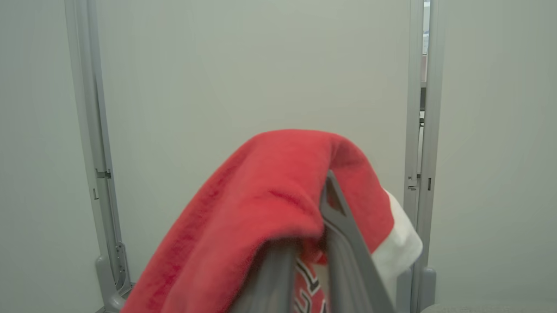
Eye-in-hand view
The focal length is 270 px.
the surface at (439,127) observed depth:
66.1 centimetres
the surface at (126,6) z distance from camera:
80.6 centimetres
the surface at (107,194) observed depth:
93.8 centimetres
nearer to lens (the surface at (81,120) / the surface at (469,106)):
The surface at (469,106)
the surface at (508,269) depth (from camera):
65.6 centimetres
